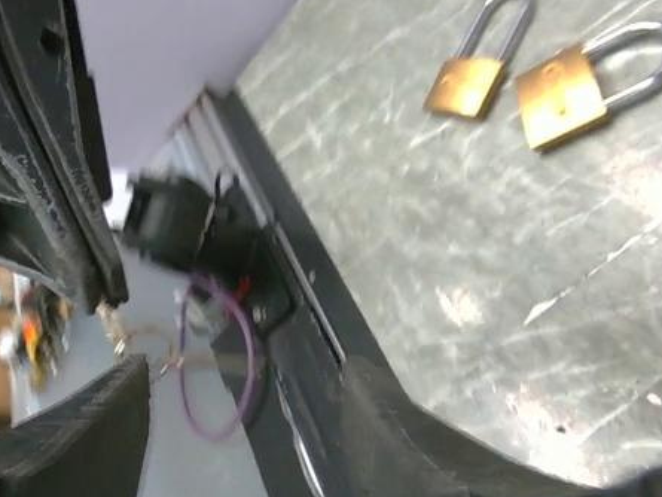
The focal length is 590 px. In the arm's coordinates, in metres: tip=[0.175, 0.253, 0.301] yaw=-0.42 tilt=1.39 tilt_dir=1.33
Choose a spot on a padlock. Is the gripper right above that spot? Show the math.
Padlock: at (561, 97)
Where the gripper would land: (618, 479)
Offset right in the image ≈ 0.028 m (as if seen from straight overhead; perspective puts the point's pixel left of the landing spot)
Offset up in the image ≈ 0.253 m
Image right, in the arm's axes = (cos(yaw), sin(yaw)) = (cos(-0.42), sin(-0.42)) = (0.913, -0.408)
Image up, in the arm's axes = (-sin(yaw), cos(yaw)) = (0.408, 0.913)
Move = offset right × image right + offset up × image up = 0.028 × (0.913, -0.408) + 0.253 × (0.408, 0.913) = (0.129, 0.220) m
Goal = tip + move = (0.175, 0.253) + (0.129, 0.220) = (0.304, 0.473) m
Distance to move = √(0.129² + 0.220²) = 0.255 m
Lined up (within 0.02 m)? 0.255 ≥ 0.02, so no
